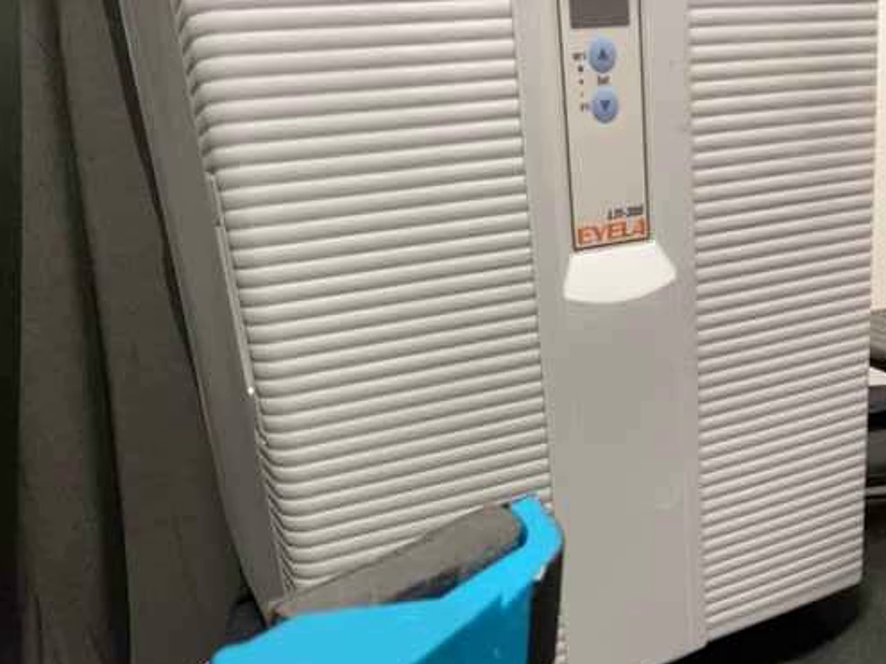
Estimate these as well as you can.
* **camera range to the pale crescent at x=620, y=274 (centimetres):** 33
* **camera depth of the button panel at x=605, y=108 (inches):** 12
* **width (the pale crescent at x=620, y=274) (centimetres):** 2
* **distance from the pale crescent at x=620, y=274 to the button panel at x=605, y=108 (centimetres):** 6
